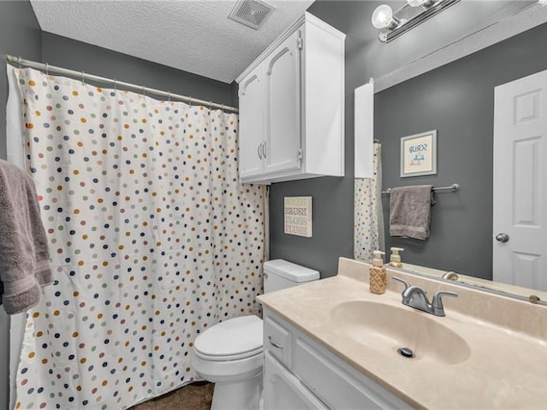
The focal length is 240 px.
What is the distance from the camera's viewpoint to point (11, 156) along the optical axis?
1.15 metres

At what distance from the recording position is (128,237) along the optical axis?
1503 mm

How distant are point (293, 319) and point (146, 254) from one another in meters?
1.17

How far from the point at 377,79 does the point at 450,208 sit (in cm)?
69

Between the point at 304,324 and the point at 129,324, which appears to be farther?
the point at 129,324

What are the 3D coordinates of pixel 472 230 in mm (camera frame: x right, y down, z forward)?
(715, 92, 880)

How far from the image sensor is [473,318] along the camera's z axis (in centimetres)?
84

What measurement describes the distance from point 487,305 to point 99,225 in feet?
6.15

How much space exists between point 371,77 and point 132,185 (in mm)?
1510

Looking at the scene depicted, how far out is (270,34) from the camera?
5.58ft

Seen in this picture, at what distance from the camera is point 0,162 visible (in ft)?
2.55

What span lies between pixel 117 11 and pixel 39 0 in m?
0.40

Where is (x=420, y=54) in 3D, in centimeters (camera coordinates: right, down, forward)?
(61, -63, 102)

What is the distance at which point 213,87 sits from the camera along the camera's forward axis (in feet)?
7.46

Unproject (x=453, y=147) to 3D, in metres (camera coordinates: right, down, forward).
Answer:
(0.67, -0.21, 0.91)

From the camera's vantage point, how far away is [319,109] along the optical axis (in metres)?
1.24

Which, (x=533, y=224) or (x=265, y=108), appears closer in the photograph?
(x=533, y=224)

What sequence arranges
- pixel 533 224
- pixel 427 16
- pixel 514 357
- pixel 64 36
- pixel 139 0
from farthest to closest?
pixel 64 36
pixel 139 0
pixel 427 16
pixel 533 224
pixel 514 357

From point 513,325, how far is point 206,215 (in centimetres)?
165

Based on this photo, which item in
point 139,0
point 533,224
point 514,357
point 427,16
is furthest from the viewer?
point 139,0

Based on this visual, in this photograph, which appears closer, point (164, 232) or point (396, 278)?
point (396, 278)

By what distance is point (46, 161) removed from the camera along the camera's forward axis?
4.21 feet

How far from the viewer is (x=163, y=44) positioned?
1760mm
